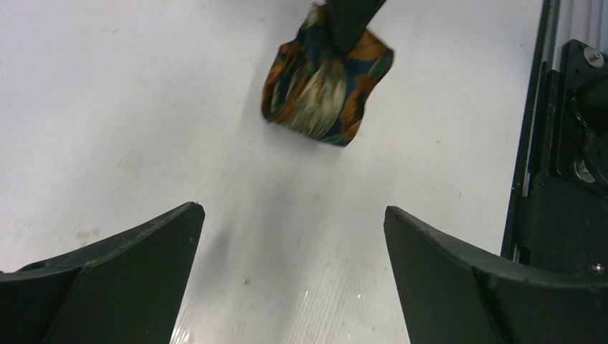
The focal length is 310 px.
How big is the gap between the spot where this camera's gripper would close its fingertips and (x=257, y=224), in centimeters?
12.3

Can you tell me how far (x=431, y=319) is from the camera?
9.4cm

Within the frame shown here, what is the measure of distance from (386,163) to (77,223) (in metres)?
0.270

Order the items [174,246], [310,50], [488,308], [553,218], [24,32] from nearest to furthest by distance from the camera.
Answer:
1. [488,308]
2. [174,246]
3. [310,50]
4. [24,32]
5. [553,218]

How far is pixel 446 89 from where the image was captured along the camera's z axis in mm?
343

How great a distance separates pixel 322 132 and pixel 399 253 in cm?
11.3

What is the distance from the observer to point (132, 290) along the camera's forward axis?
0.091 meters

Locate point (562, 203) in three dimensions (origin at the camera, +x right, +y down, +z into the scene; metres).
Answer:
(0.285, 0.030, 0.335)

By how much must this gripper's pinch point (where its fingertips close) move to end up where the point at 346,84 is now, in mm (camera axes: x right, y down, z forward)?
(35, -78, 57)

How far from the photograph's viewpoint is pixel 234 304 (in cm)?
24.5

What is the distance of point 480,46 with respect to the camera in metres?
0.369

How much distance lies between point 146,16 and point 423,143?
29.9 cm

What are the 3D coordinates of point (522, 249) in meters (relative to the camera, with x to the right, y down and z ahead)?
(0.225, 0.075, 0.313)

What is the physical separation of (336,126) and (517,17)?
0.355m

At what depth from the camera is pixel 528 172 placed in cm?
34.0

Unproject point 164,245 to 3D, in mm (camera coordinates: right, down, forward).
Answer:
(-49, 25, 111)

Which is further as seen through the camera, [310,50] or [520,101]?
[520,101]

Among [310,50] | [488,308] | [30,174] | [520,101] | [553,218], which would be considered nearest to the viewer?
[488,308]

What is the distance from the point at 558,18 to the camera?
41.1 cm

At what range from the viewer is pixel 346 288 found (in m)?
0.267

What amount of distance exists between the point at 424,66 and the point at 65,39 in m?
0.354

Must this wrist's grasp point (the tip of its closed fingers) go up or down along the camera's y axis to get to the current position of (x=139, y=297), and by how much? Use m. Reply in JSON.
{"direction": "down", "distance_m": 0.021}

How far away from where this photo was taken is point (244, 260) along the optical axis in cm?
25.6

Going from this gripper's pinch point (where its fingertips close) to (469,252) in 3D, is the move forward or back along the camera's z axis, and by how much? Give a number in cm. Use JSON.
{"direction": "back", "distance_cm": 6.1}

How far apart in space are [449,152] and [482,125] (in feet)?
0.188

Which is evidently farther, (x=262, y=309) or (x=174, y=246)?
(x=262, y=309)

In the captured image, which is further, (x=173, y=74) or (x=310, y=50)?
(x=173, y=74)
